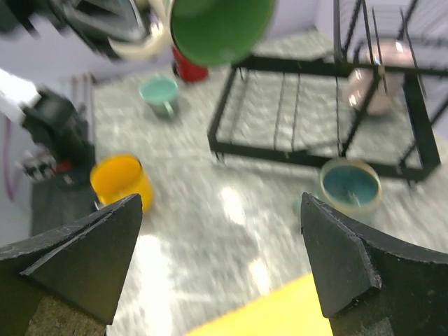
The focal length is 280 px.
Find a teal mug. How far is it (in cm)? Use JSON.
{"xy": [159, 92], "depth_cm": 66.1}
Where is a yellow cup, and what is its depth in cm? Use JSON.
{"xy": [119, 176], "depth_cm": 50.8}
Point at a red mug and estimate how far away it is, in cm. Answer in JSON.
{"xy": [189, 71], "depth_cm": 70.1}
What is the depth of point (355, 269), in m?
0.082
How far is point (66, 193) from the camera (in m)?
0.542
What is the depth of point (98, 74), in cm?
79.2
